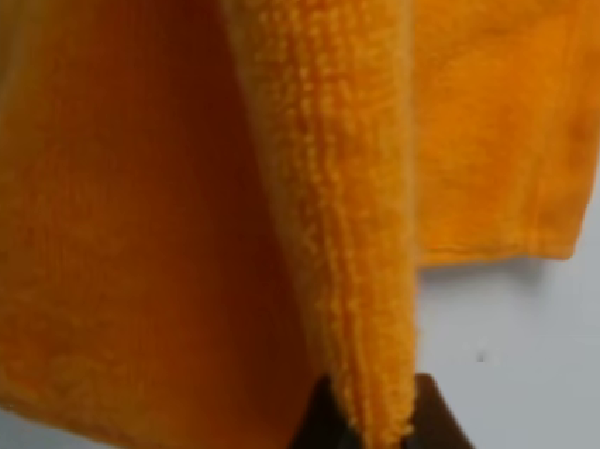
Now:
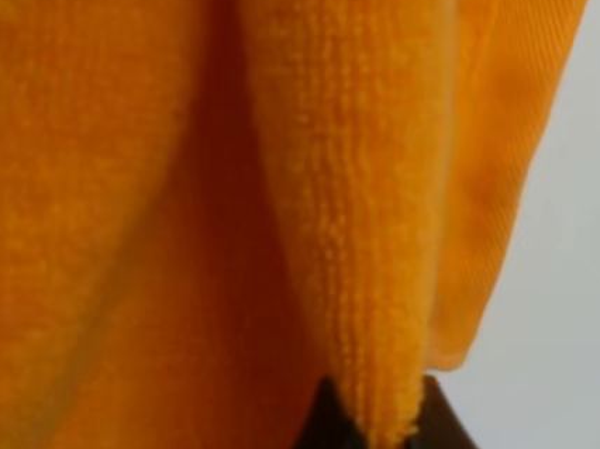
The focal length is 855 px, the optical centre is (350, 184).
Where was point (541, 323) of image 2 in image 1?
out of view
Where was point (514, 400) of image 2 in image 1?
out of view
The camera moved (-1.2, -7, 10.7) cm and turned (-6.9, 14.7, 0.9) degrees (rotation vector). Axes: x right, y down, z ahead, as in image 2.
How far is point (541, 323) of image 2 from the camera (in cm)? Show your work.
In image 1: out of view, so can't triangulate
Estimated depth: about 28.0 cm
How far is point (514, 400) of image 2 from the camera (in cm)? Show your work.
In image 1: out of view, so can't triangulate
Estimated depth: about 28.7 cm
